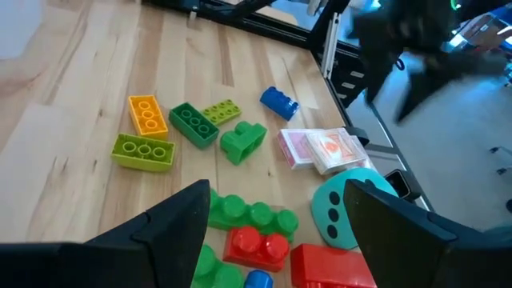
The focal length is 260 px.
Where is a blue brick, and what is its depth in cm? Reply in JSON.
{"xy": [274, 99], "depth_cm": 45.2}
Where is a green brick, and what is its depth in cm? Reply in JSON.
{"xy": [141, 153], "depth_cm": 28.8}
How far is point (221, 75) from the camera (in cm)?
46.7
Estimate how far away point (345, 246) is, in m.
0.30
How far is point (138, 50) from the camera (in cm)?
42.3
